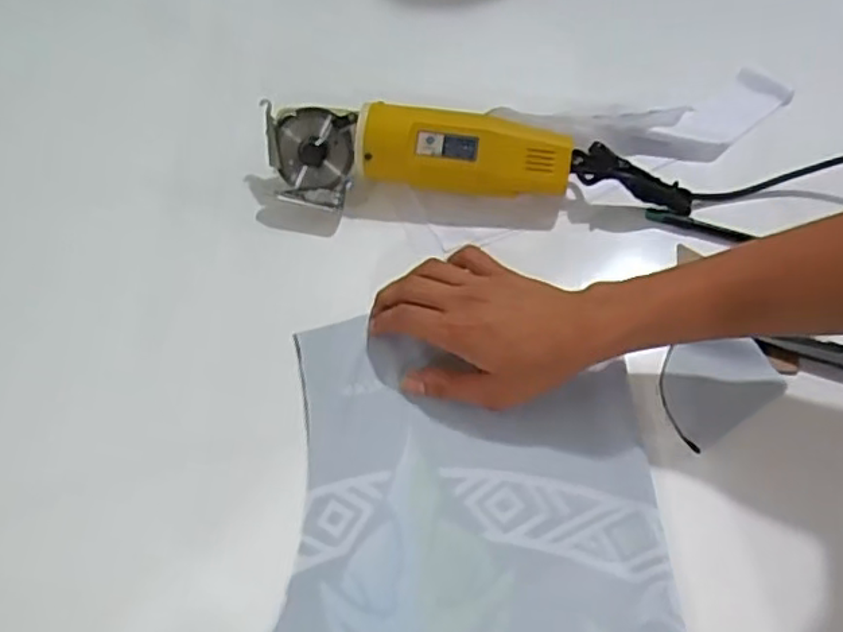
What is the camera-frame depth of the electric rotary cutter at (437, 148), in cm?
61.1
